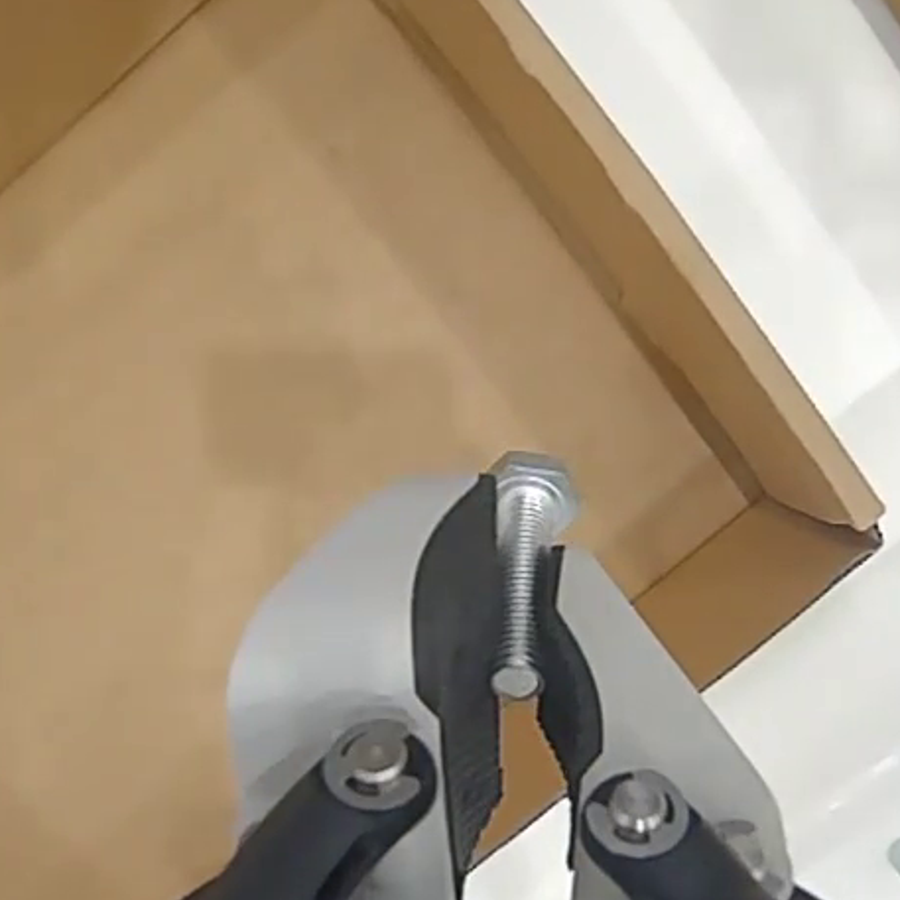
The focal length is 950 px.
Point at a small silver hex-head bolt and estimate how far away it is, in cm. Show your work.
Location: (536, 481)
Edges: (532, 698), (535, 454)
Size in pixels = √((535 - 532)² + (698 - 454)²) = 244 px
Physical size ≈ 3.6 cm
Distance from the camera = focal length · physical size / size in pixels = 950 · 3.6 / 244 = 14.0 cm
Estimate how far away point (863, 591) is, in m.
0.294
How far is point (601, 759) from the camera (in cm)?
9.6
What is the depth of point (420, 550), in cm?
11.1
